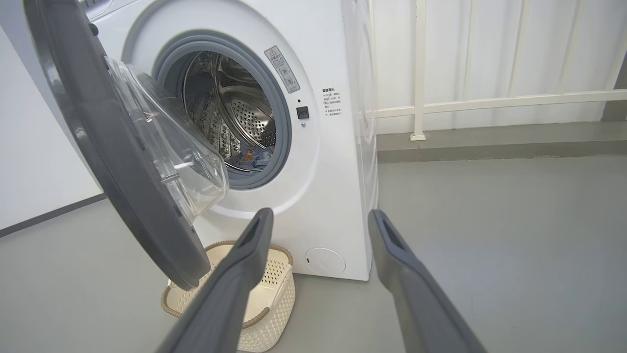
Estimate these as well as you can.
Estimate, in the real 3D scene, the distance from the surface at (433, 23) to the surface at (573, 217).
I get 80.2 centimetres.
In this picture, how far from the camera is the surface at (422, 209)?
That's 82.5 centimetres.
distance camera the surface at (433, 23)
About 91.0 centimetres.
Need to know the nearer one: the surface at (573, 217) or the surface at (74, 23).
The surface at (74, 23) is closest.
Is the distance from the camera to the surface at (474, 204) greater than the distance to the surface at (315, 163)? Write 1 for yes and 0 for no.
1
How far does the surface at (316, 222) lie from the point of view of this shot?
That's 53.0 centimetres.
